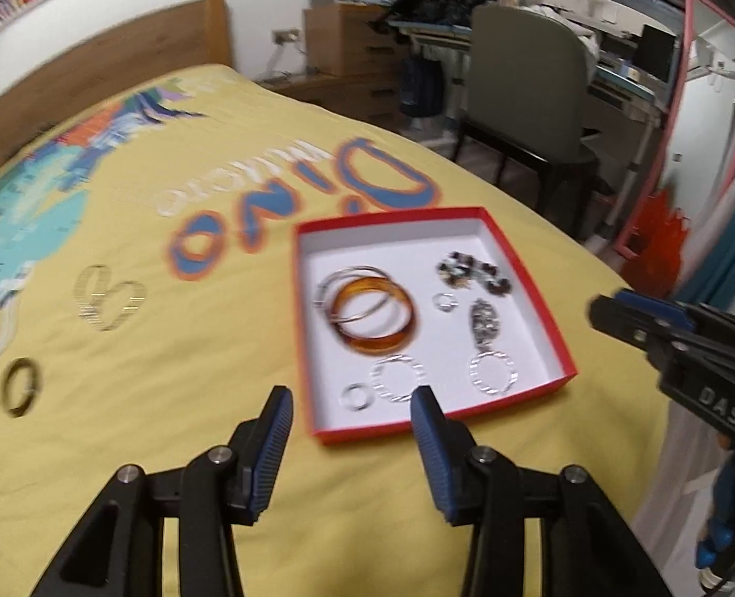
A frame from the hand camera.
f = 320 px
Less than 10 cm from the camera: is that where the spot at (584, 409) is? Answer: No.
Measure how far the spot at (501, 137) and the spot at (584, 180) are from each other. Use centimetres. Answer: 47.0 cm.
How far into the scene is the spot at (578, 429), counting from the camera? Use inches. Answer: 8.1 in.
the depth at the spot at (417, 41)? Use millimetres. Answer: 1128 mm.
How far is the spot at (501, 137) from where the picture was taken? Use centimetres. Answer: 85.3 cm.
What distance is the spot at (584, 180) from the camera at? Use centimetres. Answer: 100.7 cm.
